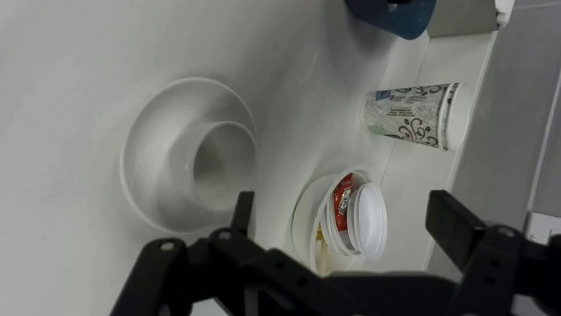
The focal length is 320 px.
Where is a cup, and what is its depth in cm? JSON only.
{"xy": [184, 166], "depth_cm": 23.1}
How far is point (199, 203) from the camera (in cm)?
24.1
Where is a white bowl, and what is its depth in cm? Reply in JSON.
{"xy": [307, 215], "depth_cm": 36.6}
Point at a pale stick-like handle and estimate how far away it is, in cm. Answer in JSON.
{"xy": [323, 256], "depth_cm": 36.2}
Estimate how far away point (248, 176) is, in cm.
28.1
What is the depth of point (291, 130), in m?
0.351
